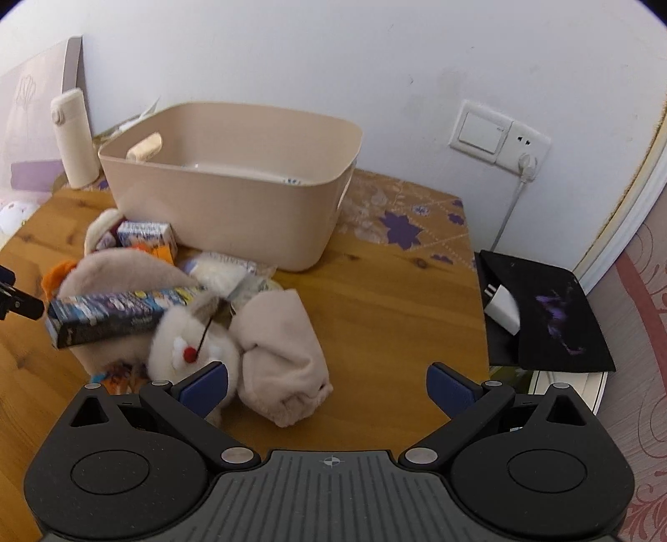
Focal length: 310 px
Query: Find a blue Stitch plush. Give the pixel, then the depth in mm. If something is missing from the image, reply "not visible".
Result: not visible
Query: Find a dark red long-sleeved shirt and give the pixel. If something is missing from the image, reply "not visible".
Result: not visible
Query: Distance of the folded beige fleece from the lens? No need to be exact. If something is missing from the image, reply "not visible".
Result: 190mm.
